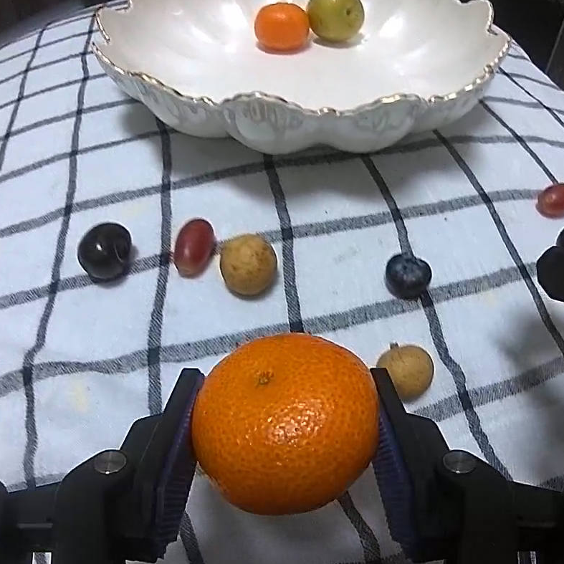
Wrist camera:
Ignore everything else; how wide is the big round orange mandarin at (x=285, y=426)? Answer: 4.1 centimetres
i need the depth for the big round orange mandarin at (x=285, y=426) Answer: 8.5 centimetres
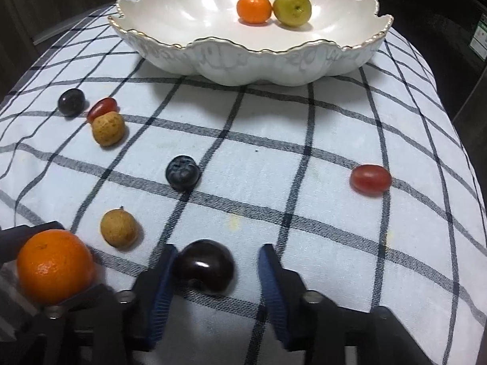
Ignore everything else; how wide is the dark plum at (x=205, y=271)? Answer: 2.8 centimetres
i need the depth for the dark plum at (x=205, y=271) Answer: 10.5 centimetres
